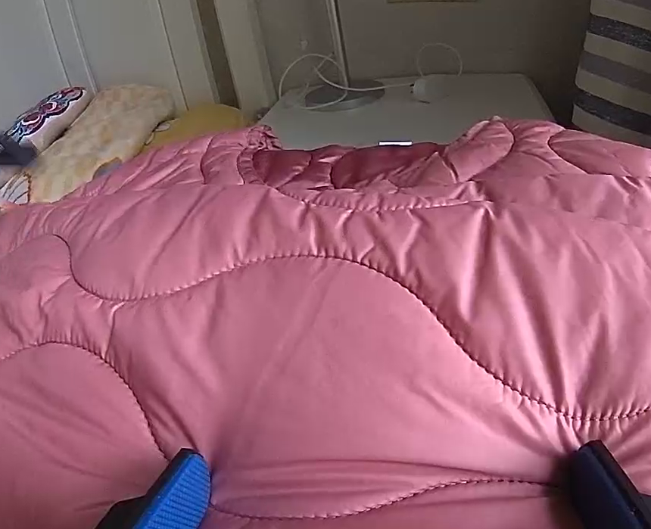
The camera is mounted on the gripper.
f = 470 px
> Okay, the white nightstand at x=412, y=110 versus the large pink quilted jacket at x=390, y=314: which one's closer to the camera?
1: the white nightstand
2: the large pink quilted jacket
2: the large pink quilted jacket
> Okay, the spot at pixel x=459, y=245 versus the spot at pixel x=518, y=139: which one's closer to the camera?
1: the spot at pixel x=518, y=139
2: the spot at pixel x=459, y=245
2: the spot at pixel x=459, y=245
> Okay, the spot at pixel x=63, y=449 versus the spot at pixel x=163, y=495: which one's closer to the camera?
1: the spot at pixel x=63, y=449
2: the spot at pixel x=163, y=495
2: the spot at pixel x=163, y=495
> Okay, the spot at pixel x=280, y=408 versus the spot at pixel x=75, y=349: which one's closer to the camera?
1: the spot at pixel x=75, y=349
2: the spot at pixel x=280, y=408
2: the spot at pixel x=280, y=408
> does the spot at pixel x=140, y=424 sit further than 15 centimetres away from the lens
1: Yes
2: No
2: No
> Taking depth into account, what's the distance between the large pink quilted jacket at x=390, y=314 and the white nightstand at x=412, y=110?
1: 274.0 centimetres
2: 528.5 centimetres
3: 142.0 centimetres
4: 73.6 centimetres
4: 73.6 centimetres
> how far apart the spot at pixel x=163, y=495 and the spot at pixel x=63, y=449
1: 5.1 centimetres
2: 2.8 centimetres
1: 5.1 centimetres
